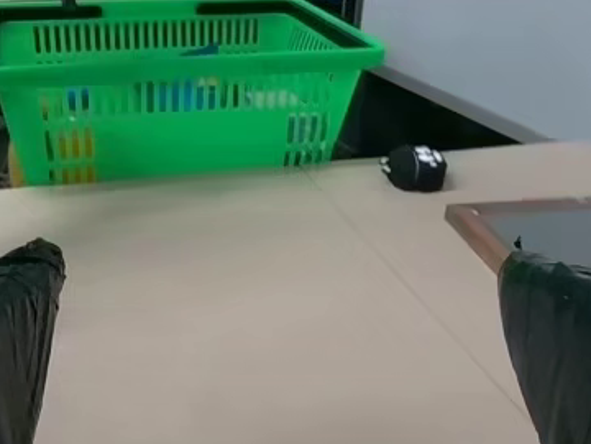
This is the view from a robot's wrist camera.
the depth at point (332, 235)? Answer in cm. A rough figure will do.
That's 56 cm.
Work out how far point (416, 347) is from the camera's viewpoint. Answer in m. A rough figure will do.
It's about 0.43 m away.
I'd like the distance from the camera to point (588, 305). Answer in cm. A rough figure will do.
The camera is 8 cm from point (588, 305).
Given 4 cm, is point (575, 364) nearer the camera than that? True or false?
False
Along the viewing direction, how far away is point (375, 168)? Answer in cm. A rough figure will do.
About 69 cm from the camera.
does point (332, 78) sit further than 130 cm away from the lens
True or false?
False
